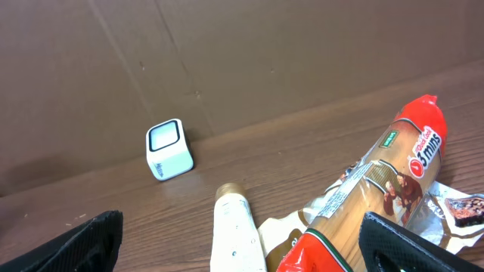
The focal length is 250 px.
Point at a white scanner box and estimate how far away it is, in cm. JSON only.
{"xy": [169, 156], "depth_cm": 52.1}
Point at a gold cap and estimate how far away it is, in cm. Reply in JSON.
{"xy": [231, 188], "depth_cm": 35.3}
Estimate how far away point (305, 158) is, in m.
0.434
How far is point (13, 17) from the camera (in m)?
0.563
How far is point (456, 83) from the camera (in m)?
0.480
